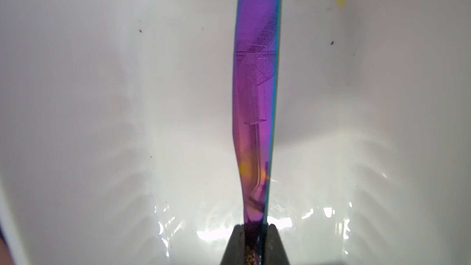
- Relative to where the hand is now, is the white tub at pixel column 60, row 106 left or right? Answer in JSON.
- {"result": "left"}
